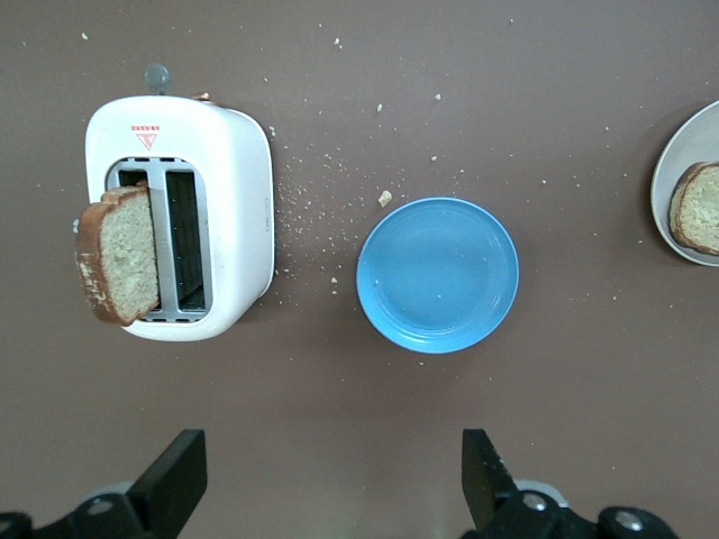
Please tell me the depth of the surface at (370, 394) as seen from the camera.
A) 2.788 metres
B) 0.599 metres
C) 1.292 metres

B

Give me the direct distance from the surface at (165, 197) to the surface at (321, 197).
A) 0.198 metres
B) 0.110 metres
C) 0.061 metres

A

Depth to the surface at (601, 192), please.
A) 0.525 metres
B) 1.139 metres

A

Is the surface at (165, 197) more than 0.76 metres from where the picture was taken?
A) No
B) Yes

A

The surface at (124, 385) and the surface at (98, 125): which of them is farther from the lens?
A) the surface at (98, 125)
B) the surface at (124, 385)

B

